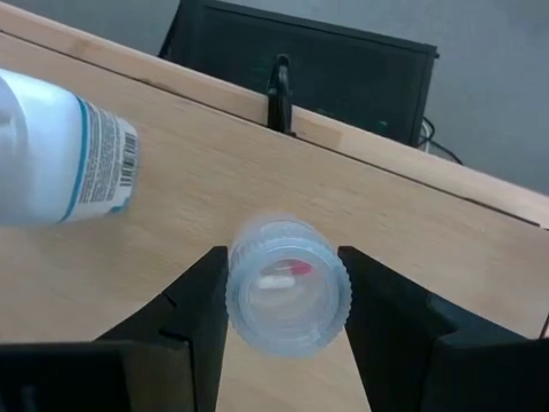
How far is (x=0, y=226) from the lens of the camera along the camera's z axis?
0.084 metres

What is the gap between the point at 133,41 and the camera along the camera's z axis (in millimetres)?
1066

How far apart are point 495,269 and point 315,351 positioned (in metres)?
0.109

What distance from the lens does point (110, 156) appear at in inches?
4.40

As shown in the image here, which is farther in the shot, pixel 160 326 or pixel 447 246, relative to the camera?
pixel 447 246

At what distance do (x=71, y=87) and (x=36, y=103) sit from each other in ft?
0.237

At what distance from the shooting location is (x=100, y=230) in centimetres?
14.7

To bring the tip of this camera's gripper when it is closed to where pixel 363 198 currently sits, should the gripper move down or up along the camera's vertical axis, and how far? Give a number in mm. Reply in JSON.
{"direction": "up", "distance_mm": 22}

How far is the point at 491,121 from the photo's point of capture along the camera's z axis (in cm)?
115.8

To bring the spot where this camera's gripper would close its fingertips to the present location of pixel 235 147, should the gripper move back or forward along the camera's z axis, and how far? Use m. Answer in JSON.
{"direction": "forward", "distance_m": 0.041}

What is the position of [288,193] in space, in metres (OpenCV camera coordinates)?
(0.006, -0.005, 0.153)

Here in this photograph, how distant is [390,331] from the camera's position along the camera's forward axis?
7.6 centimetres

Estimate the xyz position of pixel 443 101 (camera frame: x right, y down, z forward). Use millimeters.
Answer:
(509, -316, 1146)

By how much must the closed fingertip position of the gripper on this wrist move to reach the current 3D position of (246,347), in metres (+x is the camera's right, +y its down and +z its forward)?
(-0.017, 0.040, 0.045)

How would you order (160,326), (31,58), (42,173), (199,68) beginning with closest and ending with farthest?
(160,326), (42,173), (31,58), (199,68)

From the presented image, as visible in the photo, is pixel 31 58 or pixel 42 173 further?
pixel 31 58

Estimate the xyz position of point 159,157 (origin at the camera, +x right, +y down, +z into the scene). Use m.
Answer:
(-0.046, -0.020, 0.148)

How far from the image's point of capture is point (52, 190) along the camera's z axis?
8.7 cm

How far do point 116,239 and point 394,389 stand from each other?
4.58 inches

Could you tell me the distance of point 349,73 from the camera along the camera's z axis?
2.148 feet

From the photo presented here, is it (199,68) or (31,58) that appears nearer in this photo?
(31,58)

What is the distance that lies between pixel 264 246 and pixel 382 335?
0.033 meters

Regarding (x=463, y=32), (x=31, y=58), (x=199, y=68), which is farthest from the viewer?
(x=463, y=32)

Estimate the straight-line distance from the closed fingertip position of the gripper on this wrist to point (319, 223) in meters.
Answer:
0.048

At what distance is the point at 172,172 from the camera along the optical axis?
0.488 feet

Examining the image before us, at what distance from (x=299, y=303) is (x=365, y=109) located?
2.019 ft

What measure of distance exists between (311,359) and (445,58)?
121.5 cm
